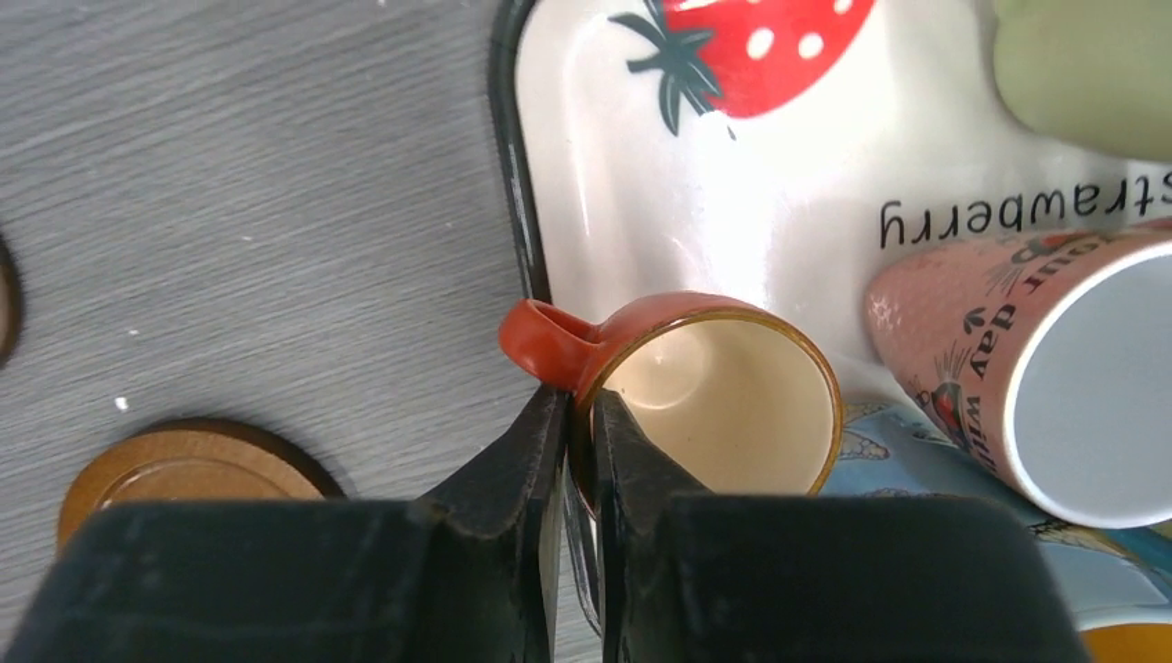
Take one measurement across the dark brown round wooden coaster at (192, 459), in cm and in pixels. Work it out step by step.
Physical size ≈ 8.5 cm
Edges: (67, 493), (302, 451)
Size in the image = √((302 - 67)² + (493 - 451)²) = 239 px
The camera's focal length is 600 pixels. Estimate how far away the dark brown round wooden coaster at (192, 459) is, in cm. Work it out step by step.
Distance = focal length × physical size / size in the image = 600 × 8.5 / 239 = 21.3 cm
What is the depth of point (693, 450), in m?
0.161
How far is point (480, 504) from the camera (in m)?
0.076
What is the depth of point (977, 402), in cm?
13.9
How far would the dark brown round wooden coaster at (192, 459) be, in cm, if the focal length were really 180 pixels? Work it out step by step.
Distance = focal length × physical size / size in the image = 180 × 8.5 / 239 = 6.4 cm
